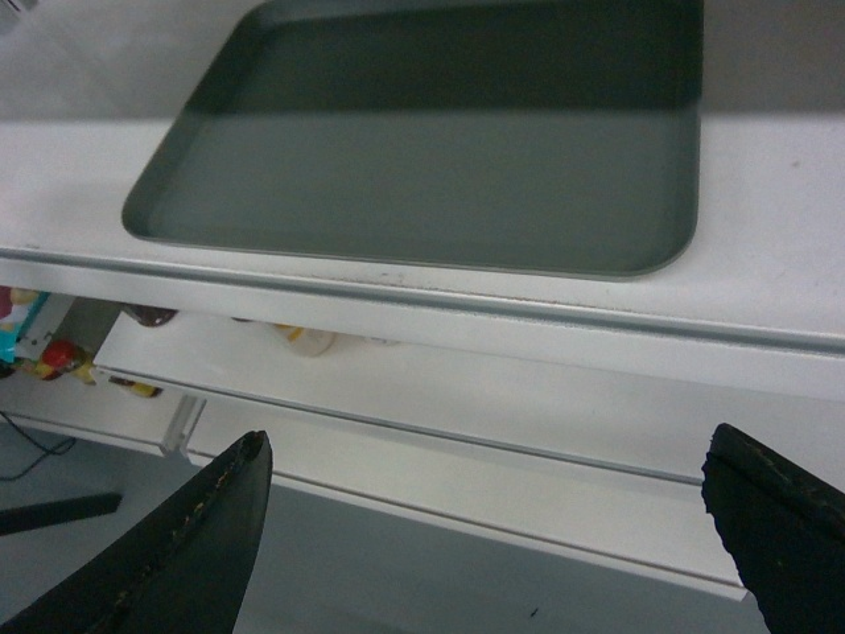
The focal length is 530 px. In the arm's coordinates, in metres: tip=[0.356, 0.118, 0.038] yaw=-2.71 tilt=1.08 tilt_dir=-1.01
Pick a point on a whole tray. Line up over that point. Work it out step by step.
Whole tray: at (436, 139)
Where the gripper would land: (532, 549)
Error right in the image ≈ -0.041 m
Error up in the image ≈ 0.245 m
Image right, in the arm's axes = (cos(yaw), sin(yaw)) = (cos(-2.71), sin(-2.71)) = (-0.908, -0.418)
Image up, in the arm's axes = (-sin(yaw), cos(yaw)) = (0.418, -0.908)
Move = error right × image right + error up × image up = -0.041 × (-0.908, -0.418) + 0.245 × (0.418, -0.908) = (0.140, -0.205) m
New position = tip + move = (0.356, 0.118) + (0.140, -0.205) = (0.496, -0.087) m
Distance to move = √(0.140² + (-0.205)²) = 0.248 m
Lined up before moving (within 0.02 m)? 0.248 ≥ 0.02, so no
